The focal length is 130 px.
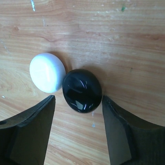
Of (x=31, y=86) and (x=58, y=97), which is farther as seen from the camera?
(x=31, y=86)

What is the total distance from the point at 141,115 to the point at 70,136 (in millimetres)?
113

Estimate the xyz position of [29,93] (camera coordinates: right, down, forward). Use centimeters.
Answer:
(-8.6, 1.8, 21.6)

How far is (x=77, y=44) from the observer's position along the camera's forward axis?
0.145 m

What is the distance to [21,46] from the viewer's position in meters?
0.188

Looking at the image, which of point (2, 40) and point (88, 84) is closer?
point (88, 84)

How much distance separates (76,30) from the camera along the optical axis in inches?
5.54

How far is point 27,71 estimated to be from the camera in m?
0.200

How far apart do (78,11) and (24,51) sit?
0.099 meters

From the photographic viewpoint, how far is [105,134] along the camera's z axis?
169mm

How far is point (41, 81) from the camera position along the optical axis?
0.529 ft

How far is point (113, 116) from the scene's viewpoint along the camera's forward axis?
0.320 feet

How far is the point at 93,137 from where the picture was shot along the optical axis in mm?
181

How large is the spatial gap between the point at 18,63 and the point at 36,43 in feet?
0.176

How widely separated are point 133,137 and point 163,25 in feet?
0.302

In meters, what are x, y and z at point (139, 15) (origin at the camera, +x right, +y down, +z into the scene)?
(0.048, -0.055, 0.109)

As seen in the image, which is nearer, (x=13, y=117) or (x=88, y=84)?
(x=13, y=117)
